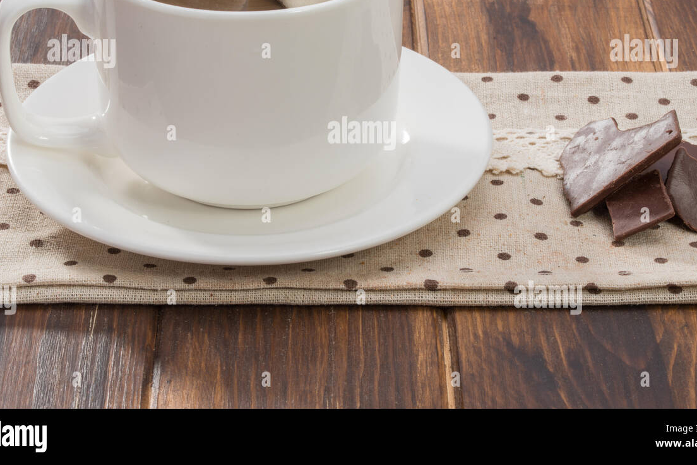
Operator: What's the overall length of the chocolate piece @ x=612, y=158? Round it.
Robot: Around 4 cm, longest side.
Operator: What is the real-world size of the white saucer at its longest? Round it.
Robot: 14 cm.
